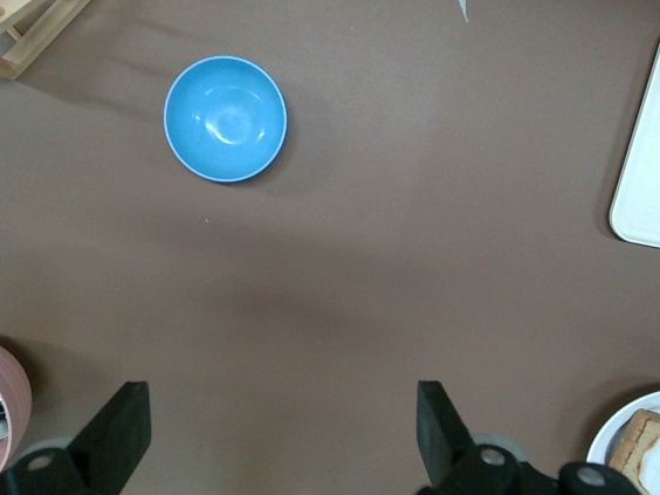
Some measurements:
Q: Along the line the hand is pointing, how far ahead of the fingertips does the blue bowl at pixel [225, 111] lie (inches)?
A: 14.7
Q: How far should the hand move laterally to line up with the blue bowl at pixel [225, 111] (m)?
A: 0.093 left
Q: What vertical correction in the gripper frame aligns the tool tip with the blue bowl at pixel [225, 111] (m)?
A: 0.155 up
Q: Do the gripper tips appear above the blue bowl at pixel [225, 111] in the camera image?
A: no
